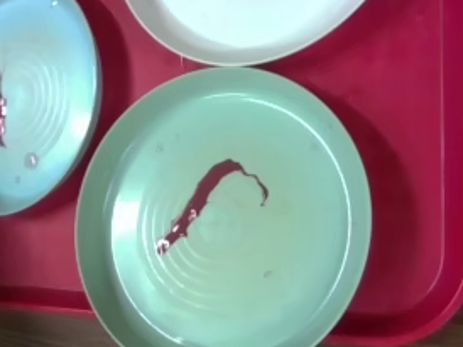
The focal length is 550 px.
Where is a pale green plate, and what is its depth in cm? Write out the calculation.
Location: (220, 307)
Endpoints: (76, 225), (370, 225)
Size in the image = 370 - 76 = 294 px
Physical size ~ 18.3 cm
Distance = focal length * physical size / size in the image = 550 * 18.3 / 294 = 34.2 cm
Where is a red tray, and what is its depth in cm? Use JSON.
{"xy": [389, 70], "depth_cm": 30.1}
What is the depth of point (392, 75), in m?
0.300
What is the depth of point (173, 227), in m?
0.349
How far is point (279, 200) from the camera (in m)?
0.317
